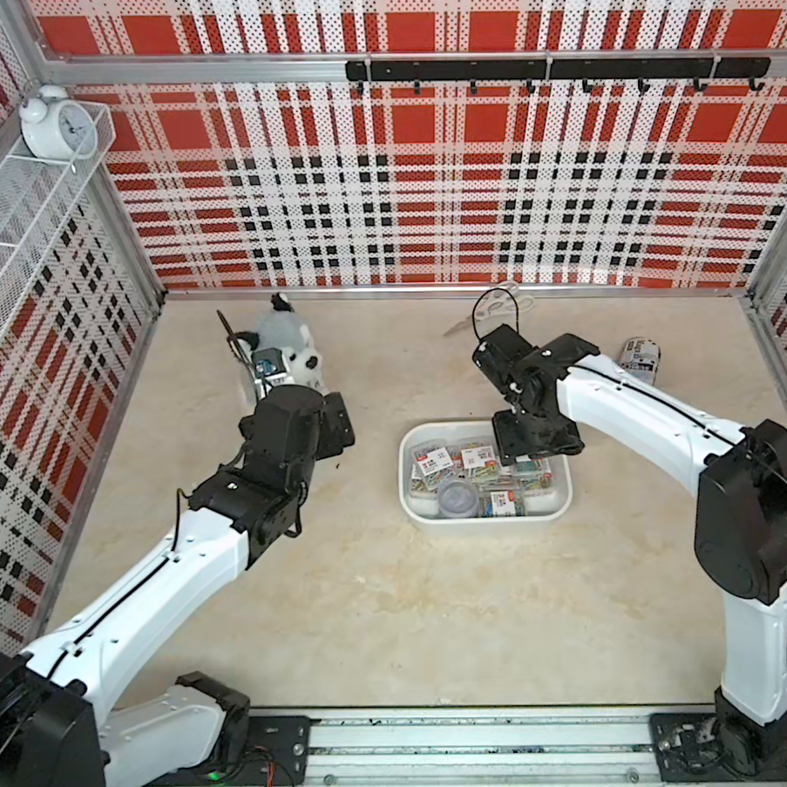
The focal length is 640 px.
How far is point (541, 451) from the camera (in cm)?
81.4
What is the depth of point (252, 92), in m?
0.96
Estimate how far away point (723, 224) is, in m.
1.18
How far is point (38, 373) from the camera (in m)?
0.92
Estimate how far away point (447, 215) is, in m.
1.17
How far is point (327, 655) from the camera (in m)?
0.82
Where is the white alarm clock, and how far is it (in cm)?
(53, 127), 81.1 cm
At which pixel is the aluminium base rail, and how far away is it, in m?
(485, 780), 0.741 m
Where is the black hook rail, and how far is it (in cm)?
(526, 71), 90.4 cm
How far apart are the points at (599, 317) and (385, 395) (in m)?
0.43
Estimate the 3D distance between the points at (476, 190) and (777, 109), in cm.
48.7
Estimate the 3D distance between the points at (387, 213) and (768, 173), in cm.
65.7
